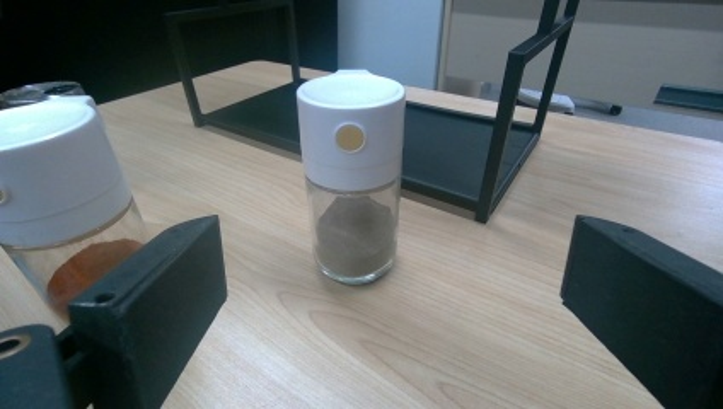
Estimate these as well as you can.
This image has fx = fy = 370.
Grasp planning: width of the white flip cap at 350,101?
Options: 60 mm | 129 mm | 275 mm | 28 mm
60 mm
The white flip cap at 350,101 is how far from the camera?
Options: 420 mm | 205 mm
205 mm
